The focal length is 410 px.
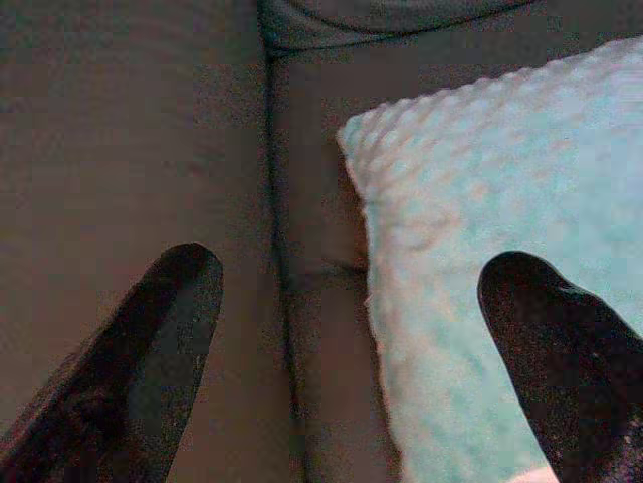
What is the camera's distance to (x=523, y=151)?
219mm

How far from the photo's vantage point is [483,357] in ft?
0.637

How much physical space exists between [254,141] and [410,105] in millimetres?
114

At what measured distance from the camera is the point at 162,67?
26.5cm

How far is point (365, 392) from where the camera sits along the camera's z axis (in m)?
0.249

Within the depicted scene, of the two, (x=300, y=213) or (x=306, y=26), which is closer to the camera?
(x=300, y=213)

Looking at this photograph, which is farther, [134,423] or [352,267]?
[352,267]

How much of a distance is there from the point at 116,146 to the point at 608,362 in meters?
0.249

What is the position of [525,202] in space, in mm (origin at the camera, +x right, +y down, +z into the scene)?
(102, -20, 207)

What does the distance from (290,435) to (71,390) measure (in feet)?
0.669

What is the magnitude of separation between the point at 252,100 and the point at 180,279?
260mm

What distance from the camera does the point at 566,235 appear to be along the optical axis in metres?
0.197

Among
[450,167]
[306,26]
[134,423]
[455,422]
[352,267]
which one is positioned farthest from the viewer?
[306,26]

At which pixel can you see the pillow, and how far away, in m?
(481, 253), 0.206 m

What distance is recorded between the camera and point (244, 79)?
31.2cm

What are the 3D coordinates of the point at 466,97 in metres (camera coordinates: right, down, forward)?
(0.089, -0.091, 0.256)

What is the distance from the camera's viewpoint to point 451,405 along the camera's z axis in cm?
19.8

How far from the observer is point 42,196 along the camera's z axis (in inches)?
8.51
